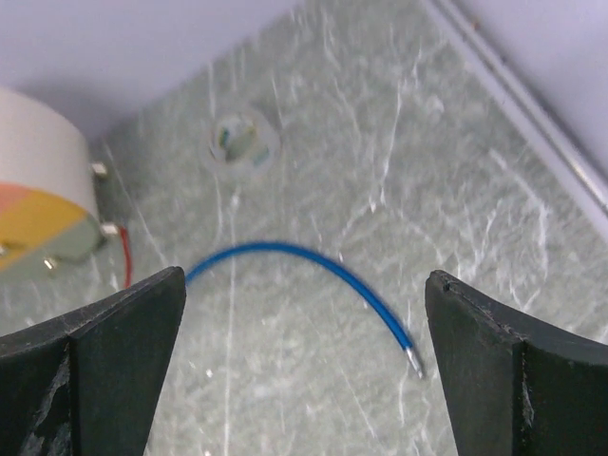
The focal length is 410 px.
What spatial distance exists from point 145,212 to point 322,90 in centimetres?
33.7

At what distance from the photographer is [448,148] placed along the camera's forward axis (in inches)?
19.99

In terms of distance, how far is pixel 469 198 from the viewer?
18.88 inches

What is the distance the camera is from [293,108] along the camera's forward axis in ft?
2.027

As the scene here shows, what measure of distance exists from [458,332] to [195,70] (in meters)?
0.718

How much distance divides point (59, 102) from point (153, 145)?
0.525 ft

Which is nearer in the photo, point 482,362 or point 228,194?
point 482,362

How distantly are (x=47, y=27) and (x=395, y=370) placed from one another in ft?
2.106

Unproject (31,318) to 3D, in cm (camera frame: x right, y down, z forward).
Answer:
(-44.9, 15.0, 69.4)

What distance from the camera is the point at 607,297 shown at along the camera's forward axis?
1.305ft

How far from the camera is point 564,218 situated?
434mm

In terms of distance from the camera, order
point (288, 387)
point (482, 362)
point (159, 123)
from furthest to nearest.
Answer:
point (159, 123)
point (288, 387)
point (482, 362)

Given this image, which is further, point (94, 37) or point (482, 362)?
point (94, 37)

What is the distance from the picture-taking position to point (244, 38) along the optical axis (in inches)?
27.55

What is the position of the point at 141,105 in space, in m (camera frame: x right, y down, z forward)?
(-0.290, -0.218, 0.744)

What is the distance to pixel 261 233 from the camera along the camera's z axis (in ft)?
1.882

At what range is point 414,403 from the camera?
437mm
